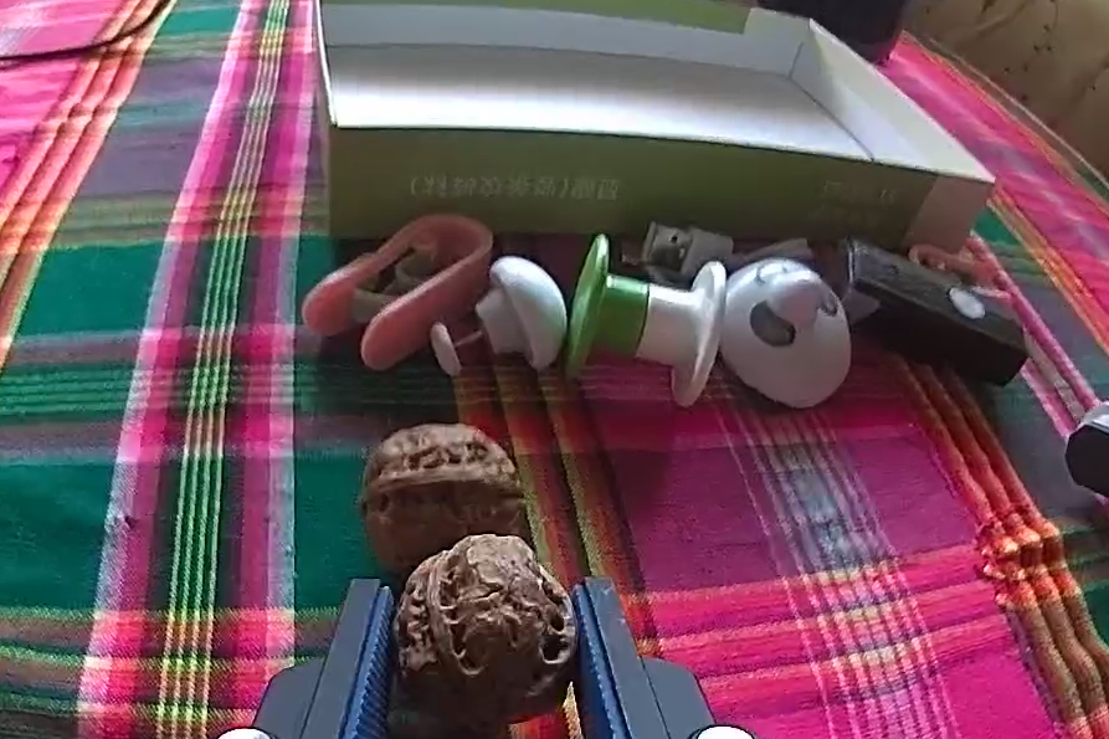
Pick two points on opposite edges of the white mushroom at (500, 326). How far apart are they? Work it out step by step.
Real span ≈ 2.1 cm
Endpoints: (476, 304), (544, 368)
Span in pixels = √((544 − 476)² + (368 − 304)²) = 93 px
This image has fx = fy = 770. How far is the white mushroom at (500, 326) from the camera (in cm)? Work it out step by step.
Distance from the camera = focal length × real span / span in pixels = 770 × 2.1 / 93 = 17.4 cm
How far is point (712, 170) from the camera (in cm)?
20.6
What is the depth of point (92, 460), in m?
0.150
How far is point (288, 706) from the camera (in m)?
0.086
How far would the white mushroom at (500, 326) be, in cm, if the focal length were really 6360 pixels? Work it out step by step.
Distance from the camera = focal length × real span / span in pixels = 6360 × 2.1 / 93 = 143.6 cm
